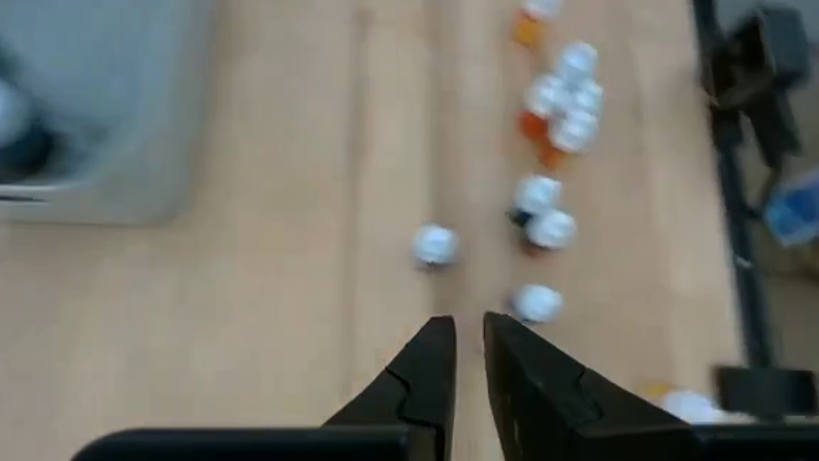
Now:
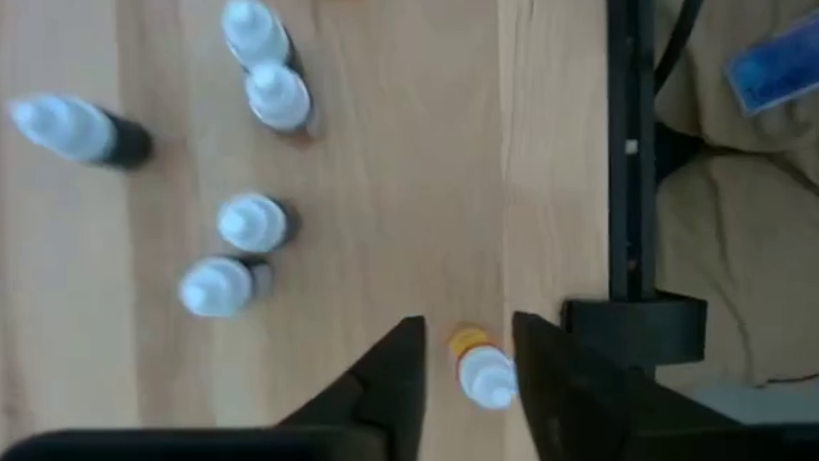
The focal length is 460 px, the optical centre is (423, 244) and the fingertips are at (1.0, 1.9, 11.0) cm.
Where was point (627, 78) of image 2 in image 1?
[733, 217]
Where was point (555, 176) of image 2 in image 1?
[699, 281]
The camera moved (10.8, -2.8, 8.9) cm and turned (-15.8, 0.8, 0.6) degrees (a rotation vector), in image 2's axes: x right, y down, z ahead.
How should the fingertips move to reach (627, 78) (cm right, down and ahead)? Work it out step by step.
In image 1: (733, 217)
Lens distortion: small
Corrected for the turn = (733, 217) rotated by (15.8, -0.8, -0.6) degrees = (740, 82)
Disparity in x = 740 - 627 = 113 px
Pixels from centre = 740 - 423 = 317 px
Depth = (focal length * move right - pixels from centre * move ahead) / disparity = (460 * 10.8 - 317 * 8.9) / 113 = (4968 - 2821.3) / 113 = 2146.7 / 113 = 19.0 cm
Right of the camera = (x - centre x) * depth / focal length = (627 - 423) * 19.0 / 460 = 8.4 cm
Down from the camera = (y - centre y) * depth / focal length = (78 - 244) * 19.0 / 460 = -6.9 cm
From the fingertips = (right, down, depth) - fingertips = (8.4, -6.9, 19.0) - (1.0, 1.9, 11.0) = (7.4, -8.8, 8.0) cm
Between the fingers? no
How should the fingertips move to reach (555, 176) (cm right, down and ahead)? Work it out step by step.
In image 1: (699, 281)
Lens distortion: small
Corrected for the turn = (699, 281) rotated by (15.8, -0.8, -0.6) degrees = (695, 150)
Disparity in x = 695 - 555 = 140 px
Pixels from centre = 695 - 423 = 272 px
Depth = (focal length * move right - pixels from centre * move ahead) / disparity = (460 * 10.8 - 272 * 8.9) / 140 = (4968 - 2420.8) / 140 = 2547.2 / 140 = 18.2 cm
Right of the camera = (x - centre x) * depth / focal length = (555 - 423) * 18.2 / 460 = 5.2 cm
Down from the camera = (y - centre y) * depth / focal length = (176 - 244) * 18.2 / 460 = -2.7 cm
From the fingertips = (right, down, depth) - fingertips = (5.2, -2.7, 18.2) - (1.0, 1.9, 11.0) = (4.2, -4.6, 7.2) cm
Between the fingers? no
